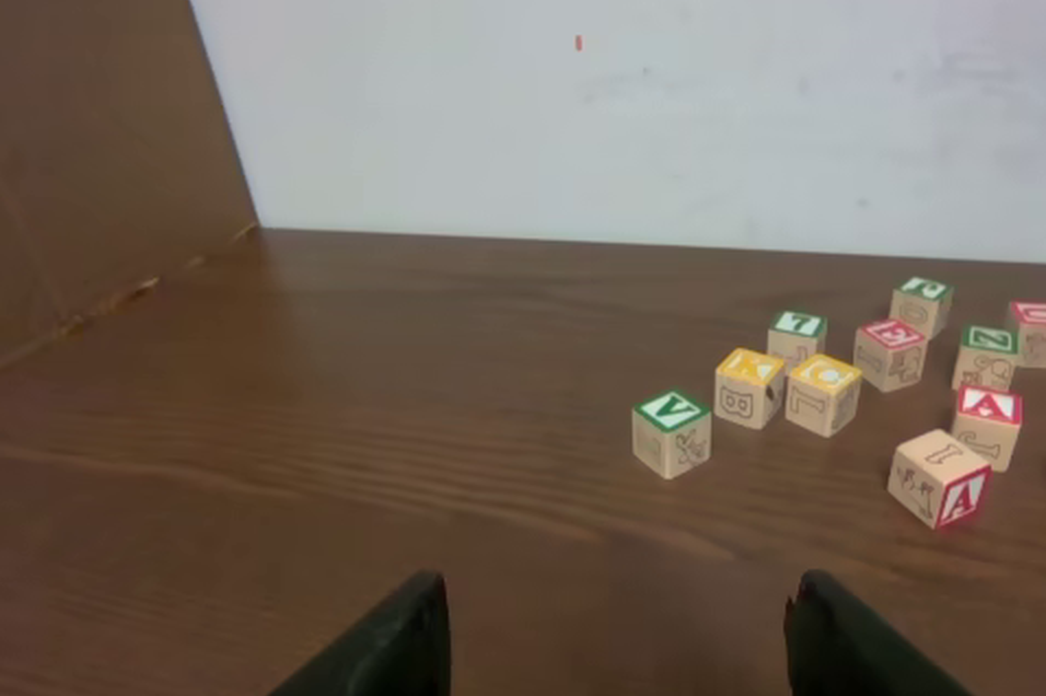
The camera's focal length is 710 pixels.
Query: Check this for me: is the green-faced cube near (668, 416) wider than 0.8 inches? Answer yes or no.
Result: Yes.
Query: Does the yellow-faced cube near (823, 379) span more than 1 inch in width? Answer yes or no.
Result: Yes.
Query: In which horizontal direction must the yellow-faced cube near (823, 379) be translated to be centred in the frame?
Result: left
